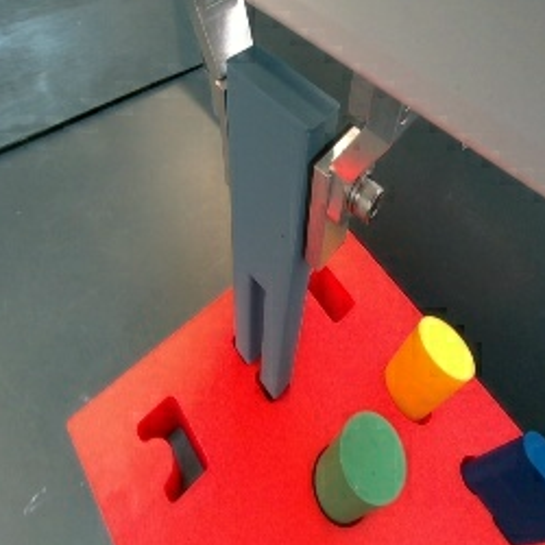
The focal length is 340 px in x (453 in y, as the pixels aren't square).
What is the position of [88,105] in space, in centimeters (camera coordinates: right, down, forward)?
(-20.9, -14.2, 38.0)

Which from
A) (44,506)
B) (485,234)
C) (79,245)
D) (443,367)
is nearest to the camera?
(443,367)

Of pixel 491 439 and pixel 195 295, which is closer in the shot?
pixel 491 439

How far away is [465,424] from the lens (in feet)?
0.756

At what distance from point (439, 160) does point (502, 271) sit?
0.082 m

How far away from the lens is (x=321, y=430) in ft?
0.707

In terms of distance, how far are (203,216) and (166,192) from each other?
45mm

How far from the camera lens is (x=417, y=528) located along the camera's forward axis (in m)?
0.199

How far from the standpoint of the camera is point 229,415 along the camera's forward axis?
8.34 inches

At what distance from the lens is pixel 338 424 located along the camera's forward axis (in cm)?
21.9

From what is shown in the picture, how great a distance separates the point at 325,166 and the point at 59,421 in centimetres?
24.3

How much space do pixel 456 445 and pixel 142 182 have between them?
1.070 feet

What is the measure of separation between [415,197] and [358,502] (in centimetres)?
21.2

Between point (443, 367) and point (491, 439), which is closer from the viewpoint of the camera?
point (443, 367)

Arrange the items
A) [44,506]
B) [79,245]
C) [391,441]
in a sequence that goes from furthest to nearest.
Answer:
[79,245] > [44,506] > [391,441]

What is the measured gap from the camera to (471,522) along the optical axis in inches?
8.04

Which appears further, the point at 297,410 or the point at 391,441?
the point at 297,410

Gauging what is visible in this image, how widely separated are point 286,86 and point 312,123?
1.5 cm

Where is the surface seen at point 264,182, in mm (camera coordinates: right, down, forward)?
(-3, -25, 127)

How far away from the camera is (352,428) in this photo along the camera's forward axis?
0.168 metres

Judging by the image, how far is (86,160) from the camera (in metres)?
0.353

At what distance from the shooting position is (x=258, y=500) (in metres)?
0.193

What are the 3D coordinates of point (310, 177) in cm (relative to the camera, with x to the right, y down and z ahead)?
(1.3, -2.4, 11.5)
